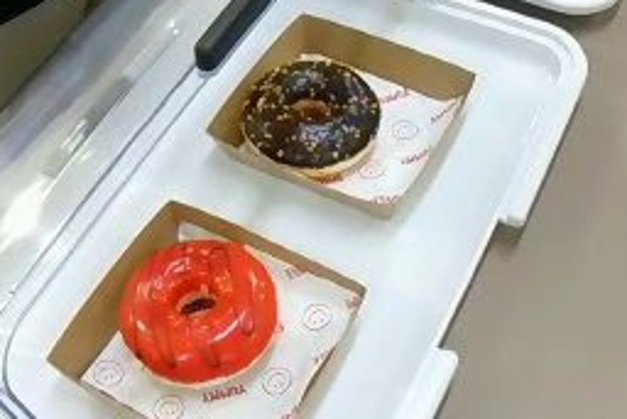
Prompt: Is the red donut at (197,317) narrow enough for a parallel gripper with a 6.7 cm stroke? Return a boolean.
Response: False

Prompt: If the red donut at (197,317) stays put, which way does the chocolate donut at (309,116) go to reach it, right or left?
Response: Left.

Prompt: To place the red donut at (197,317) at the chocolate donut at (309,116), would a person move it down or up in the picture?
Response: Up.

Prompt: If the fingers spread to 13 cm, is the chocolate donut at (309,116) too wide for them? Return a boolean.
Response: False

